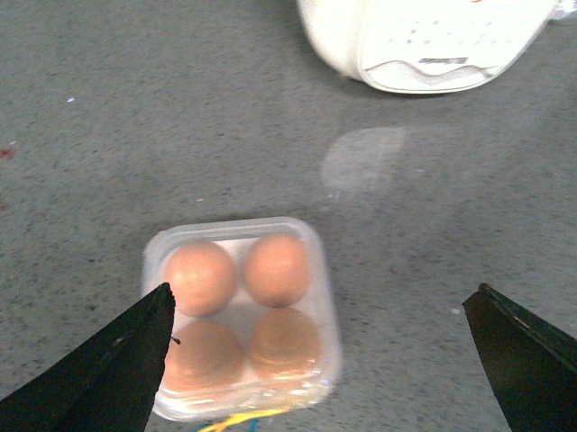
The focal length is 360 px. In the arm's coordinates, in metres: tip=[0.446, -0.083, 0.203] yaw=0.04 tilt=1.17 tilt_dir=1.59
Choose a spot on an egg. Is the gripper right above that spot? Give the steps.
Egg: at (201, 269)
Spot straight below the gripper: (292, 380)
Error right in the picture ~ -0.050 m
Error up in the picture ~ 0.051 m
Picture right, in the arm's axes = (cos(yaw), sin(yaw)) = (cos(0.04), sin(0.04)) = (0.999, 0.040)
Picture up, in the arm's axes = (-sin(yaw), cos(yaw)) = (-0.040, 0.999)
Move = error right * picture right + error up * picture up = -0.050 * (0.999, 0.040) + 0.051 * (-0.040, 0.999) = (-0.052, 0.049) m
Target = tip + move = (0.446, -0.083) + (-0.052, 0.049) = (0.394, -0.034) m
Distance to move = sqrt((-0.052)**2 + 0.049**2) = 0.071 m
Lined up (within 0.02 m)? 0.071 >= 0.02, so no
